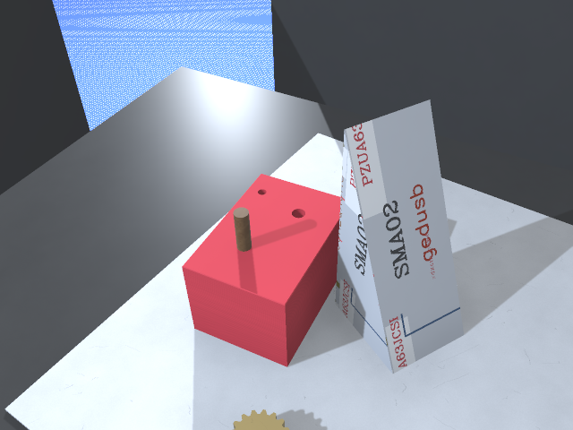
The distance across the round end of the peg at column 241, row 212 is 10 millimetres.
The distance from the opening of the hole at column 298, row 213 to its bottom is 5 millimetres.
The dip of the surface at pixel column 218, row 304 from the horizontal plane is 90 deg.
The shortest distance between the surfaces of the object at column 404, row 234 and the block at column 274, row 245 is 8 millimetres.
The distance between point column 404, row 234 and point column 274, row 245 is 87 millimetres.
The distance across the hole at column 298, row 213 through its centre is 10 millimetres.
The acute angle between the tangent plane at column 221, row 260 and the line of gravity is 90 deg.
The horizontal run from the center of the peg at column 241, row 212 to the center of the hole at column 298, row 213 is 50 millimetres.
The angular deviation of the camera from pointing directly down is 48 deg.
